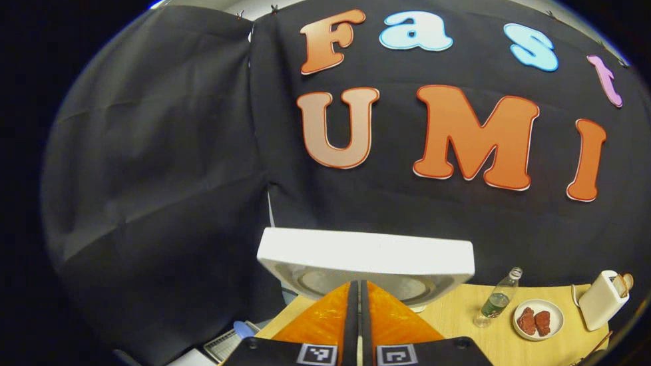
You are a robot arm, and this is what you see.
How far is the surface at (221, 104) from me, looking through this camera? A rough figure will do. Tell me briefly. It's roughly 711 mm from the lens.
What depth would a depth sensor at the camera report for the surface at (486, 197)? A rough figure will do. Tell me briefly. Its depth is about 462 mm.
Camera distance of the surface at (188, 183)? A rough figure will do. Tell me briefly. It's roughly 602 mm from the lens.
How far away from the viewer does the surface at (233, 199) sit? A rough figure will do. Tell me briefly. Its depth is about 785 mm.
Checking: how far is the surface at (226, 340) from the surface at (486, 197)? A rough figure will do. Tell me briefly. I get 1325 mm.
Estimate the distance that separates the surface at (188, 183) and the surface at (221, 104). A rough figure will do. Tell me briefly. About 361 mm.
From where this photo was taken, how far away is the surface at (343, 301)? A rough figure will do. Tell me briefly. 109 mm or so.
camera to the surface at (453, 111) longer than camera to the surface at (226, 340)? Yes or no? No
